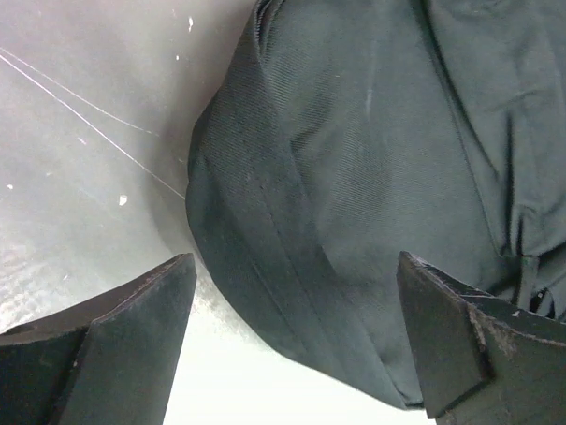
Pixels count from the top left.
Depth reading at the spot at (471, 67) (metres)?
0.234
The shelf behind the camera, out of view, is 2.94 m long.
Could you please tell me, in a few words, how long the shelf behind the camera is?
It is 2.94 m long.
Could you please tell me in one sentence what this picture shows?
A piece of dark, creased fabric lies on a pale, scratched surface, with two black gripper fingers reaching in from the bottom corners.
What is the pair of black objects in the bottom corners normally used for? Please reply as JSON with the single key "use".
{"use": "grasping and holding things"}
Is the camera closer to the spot at (226, 90) than to the point at (361, 178)? (Y/N)
Y.
In this picture, how far from the camera is the spot at (222, 346) (metres)?
0.221
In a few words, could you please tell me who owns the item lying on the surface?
Sorry, the photo can't show that.
